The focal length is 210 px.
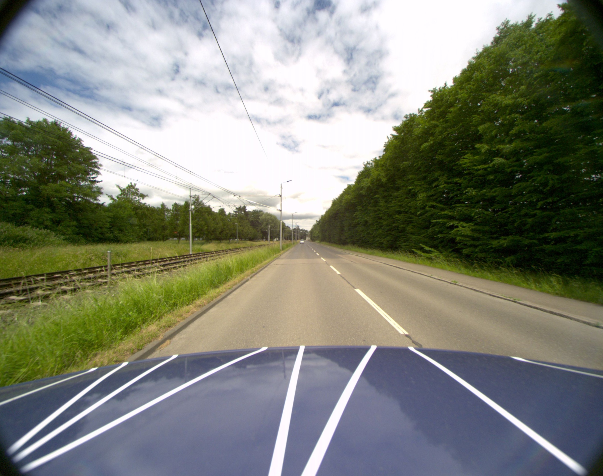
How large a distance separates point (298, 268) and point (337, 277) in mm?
3746

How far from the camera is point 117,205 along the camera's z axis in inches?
1493

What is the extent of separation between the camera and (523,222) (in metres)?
9.45

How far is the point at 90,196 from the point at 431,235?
3903cm

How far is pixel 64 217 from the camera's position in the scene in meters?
26.6

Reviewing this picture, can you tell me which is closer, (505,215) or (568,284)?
(568,284)

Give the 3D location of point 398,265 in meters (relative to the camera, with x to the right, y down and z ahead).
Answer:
(5.93, 1.57, 13.08)

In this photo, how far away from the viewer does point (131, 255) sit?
20.0 metres

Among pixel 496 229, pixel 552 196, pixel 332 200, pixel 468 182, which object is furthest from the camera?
pixel 332 200

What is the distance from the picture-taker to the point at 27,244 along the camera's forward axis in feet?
65.1

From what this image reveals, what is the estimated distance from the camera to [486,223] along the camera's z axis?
11637 mm

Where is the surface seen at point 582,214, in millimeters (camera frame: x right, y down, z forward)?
(9241, -863, 6996)

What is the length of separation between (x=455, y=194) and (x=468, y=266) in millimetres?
4293

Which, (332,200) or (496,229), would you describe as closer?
(496,229)

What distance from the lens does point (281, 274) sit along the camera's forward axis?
1034 cm

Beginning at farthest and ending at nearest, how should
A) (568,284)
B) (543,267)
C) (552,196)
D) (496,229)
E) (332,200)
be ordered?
(332,200), (496,229), (543,267), (552,196), (568,284)

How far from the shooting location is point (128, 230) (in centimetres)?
3746

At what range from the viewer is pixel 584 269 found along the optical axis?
27.2 ft

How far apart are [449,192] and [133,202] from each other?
5338 cm

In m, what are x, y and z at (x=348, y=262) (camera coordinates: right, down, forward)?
(3.25, 1.57, 15.04)

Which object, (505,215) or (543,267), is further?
(505,215)

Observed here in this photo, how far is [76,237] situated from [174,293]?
33.9m

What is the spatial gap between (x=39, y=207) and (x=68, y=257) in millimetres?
21336
